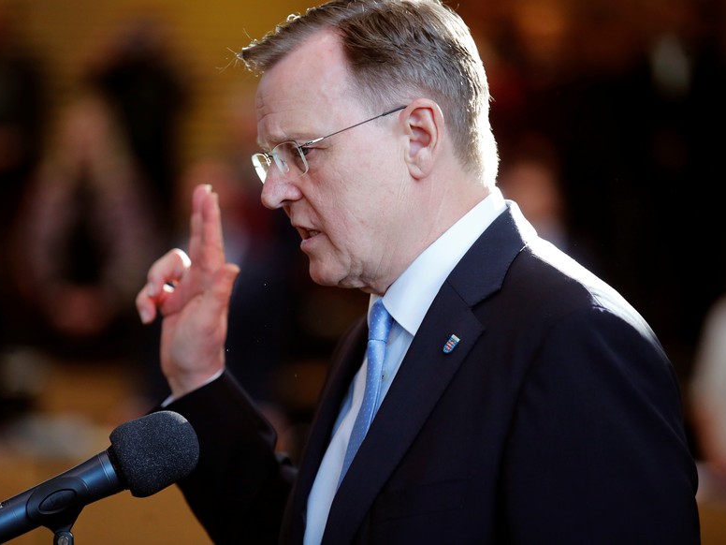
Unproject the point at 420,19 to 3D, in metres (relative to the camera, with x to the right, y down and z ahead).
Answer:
(0.10, -0.43, 3.39)

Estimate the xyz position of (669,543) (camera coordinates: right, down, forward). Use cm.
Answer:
(41, 36, 268)

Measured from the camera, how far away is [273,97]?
3441 millimetres

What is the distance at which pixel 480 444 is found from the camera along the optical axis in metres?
2.87

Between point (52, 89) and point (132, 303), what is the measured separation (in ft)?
5.79

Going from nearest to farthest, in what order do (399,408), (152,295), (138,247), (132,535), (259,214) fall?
(399,408), (152,295), (132,535), (259,214), (138,247)

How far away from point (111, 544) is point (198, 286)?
1.89m

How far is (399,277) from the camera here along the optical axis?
3422 millimetres

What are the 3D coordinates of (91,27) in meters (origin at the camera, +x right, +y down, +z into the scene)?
(-1.61, -1.45, 11.85)

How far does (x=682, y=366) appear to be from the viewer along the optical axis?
7687 mm

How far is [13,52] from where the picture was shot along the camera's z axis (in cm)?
1099

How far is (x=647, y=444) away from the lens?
2.72 metres

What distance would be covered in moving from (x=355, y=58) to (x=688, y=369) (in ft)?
14.8

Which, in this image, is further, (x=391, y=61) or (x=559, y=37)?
(x=559, y=37)

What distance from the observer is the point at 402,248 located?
3389mm

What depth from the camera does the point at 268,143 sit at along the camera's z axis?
348 centimetres

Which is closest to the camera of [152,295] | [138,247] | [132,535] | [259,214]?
[152,295]

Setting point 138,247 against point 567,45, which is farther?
point 138,247

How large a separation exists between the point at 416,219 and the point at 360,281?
18 cm

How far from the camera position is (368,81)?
3.33 metres

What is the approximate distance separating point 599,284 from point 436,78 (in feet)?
1.66

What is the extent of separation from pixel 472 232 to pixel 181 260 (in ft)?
3.09

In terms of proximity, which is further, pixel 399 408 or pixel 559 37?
pixel 559 37
